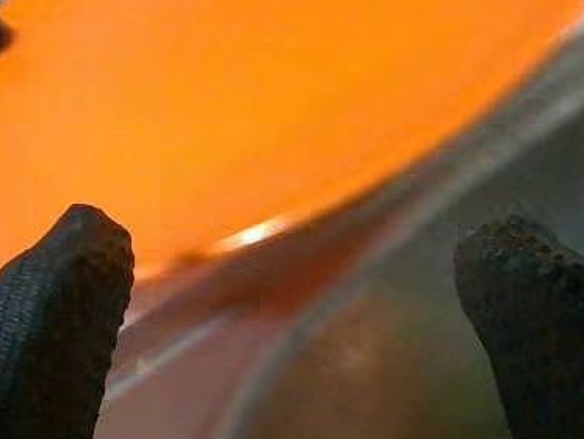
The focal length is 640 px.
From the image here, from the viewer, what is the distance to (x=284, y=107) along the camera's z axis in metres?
0.161

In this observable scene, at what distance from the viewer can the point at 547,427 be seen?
0.080 m

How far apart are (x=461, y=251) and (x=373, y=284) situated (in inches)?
4.59

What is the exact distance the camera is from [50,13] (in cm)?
25.4

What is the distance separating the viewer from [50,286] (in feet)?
0.244

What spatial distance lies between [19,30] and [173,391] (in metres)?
0.173

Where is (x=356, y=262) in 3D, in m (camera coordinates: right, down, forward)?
(0.022, 0.014, 0.214)

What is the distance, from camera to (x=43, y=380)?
0.218ft

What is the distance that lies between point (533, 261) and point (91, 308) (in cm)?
5.9

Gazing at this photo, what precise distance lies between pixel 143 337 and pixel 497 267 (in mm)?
128

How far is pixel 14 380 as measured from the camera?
0.062 meters

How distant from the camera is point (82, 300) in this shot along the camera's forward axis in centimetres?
7.9

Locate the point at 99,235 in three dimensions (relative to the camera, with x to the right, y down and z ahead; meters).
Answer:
(-0.028, 0.002, 0.090)

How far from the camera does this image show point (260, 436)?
175 mm

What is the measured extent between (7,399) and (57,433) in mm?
11

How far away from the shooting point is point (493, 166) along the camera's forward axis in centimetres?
25.4

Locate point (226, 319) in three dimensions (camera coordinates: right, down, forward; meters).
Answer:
(-0.020, 0.030, 0.194)
